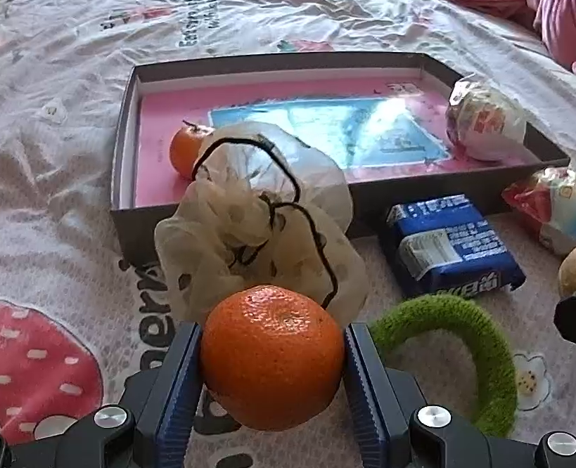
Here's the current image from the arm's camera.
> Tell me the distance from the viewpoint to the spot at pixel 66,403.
Approximately 5.7 in.
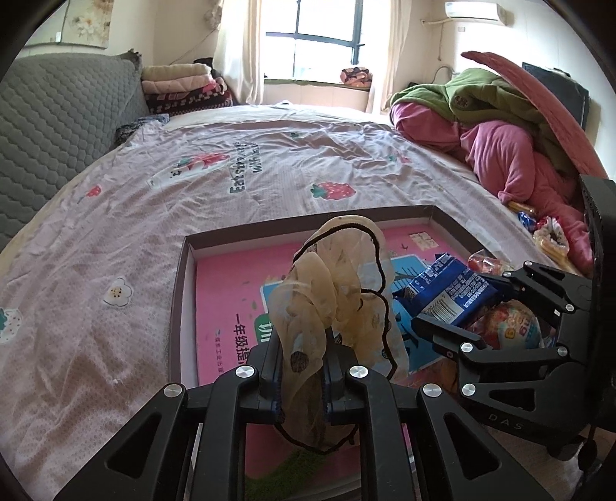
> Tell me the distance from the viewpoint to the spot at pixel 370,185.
Approximately 15.0 in.
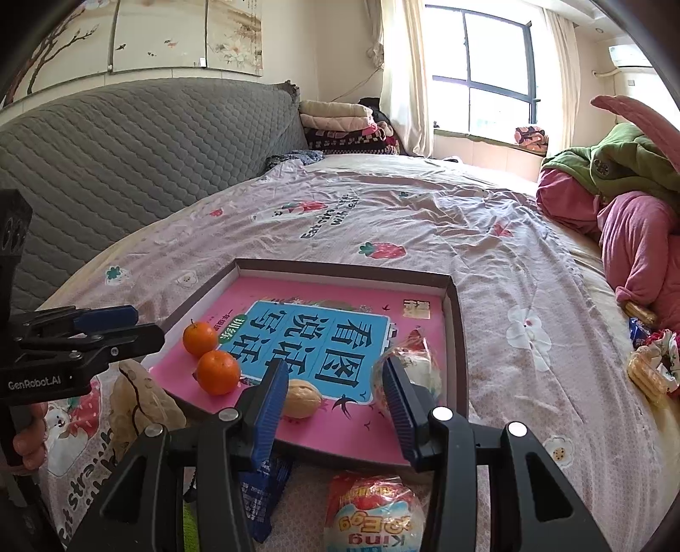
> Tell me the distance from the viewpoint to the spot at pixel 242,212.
Approximately 23.1 in.
